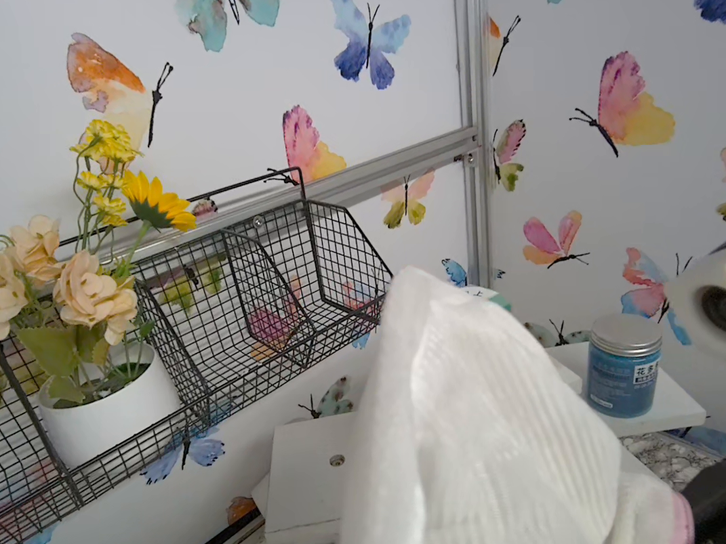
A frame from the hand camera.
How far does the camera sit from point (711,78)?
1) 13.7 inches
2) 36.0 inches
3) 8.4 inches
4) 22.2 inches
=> 4) 22.2 inches
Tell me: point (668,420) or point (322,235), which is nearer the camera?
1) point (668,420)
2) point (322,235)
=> 1) point (668,420)
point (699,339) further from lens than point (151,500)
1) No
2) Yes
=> 1) No
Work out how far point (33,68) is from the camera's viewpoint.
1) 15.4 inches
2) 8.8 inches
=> 1) 15.4 inches
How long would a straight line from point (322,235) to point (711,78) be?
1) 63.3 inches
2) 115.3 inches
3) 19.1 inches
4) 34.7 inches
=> 3) 19.1 inches
